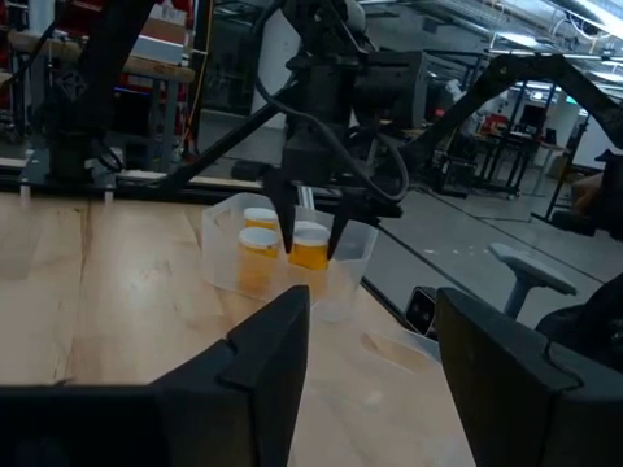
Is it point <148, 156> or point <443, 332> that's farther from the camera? Point <148, 156>
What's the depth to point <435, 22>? 4624 mm
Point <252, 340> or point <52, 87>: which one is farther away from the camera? Point <52, 87>
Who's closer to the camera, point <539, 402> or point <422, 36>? Point <539, 402>
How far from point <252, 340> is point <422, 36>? 5269 mm
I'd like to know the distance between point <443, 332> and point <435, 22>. 5298 mm
